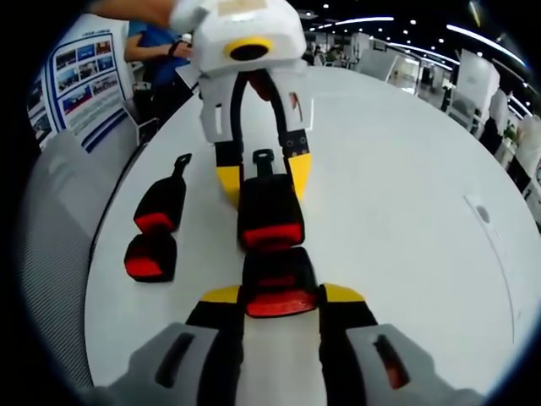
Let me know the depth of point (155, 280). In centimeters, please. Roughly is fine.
12 cm

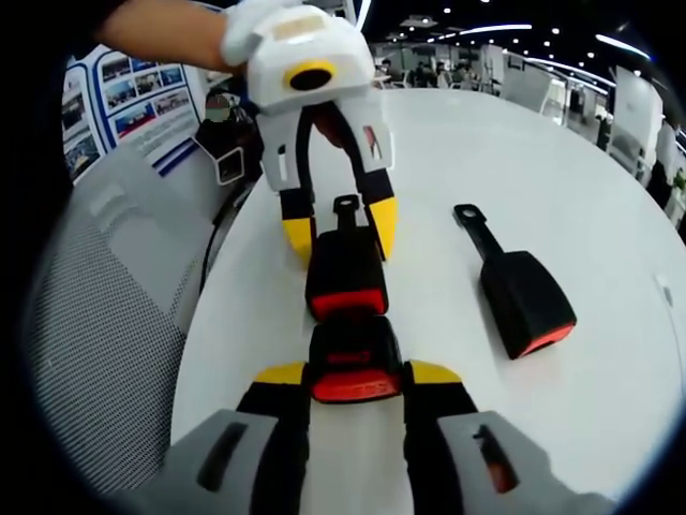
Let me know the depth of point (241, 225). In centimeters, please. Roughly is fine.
26 cm

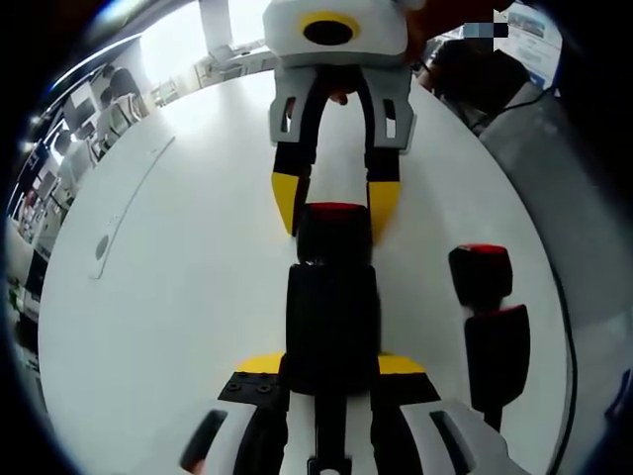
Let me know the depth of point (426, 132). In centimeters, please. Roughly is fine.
25 cm

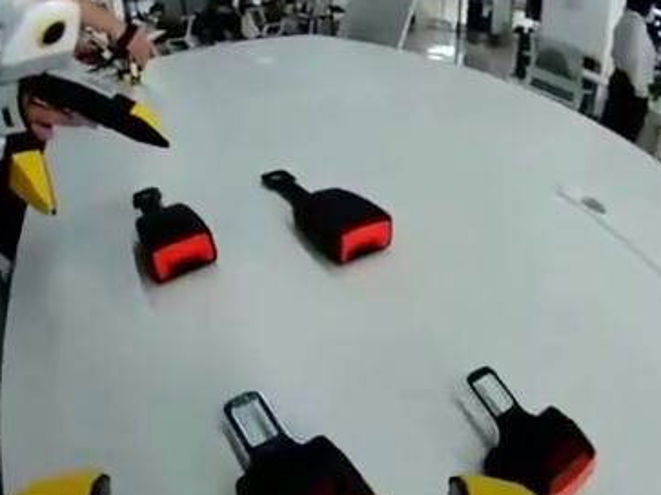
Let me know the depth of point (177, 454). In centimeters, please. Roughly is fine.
16 cm

